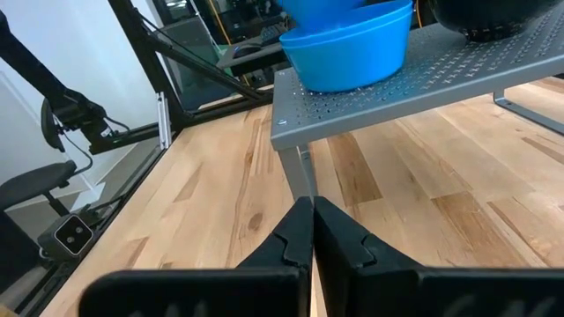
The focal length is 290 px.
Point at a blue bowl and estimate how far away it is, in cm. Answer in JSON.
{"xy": [349, 56], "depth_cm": 22.6}
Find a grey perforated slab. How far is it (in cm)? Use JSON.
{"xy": [455, 70], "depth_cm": 22.6}
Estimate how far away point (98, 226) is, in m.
0.44
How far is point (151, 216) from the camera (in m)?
0.44
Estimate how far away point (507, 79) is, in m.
0.20
